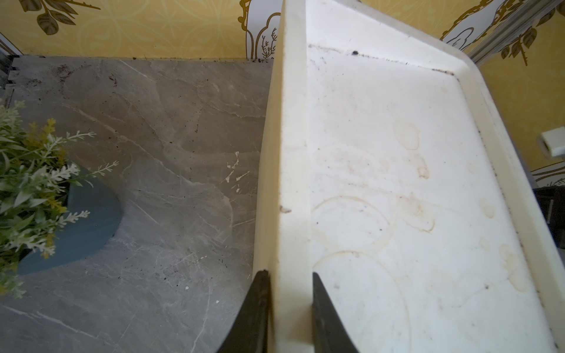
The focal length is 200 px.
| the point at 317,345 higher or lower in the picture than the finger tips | lower |
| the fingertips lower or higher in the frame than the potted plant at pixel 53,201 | lower |
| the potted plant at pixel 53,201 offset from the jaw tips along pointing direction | 0.083 m |
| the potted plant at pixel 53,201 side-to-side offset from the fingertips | left: 0.203 m |
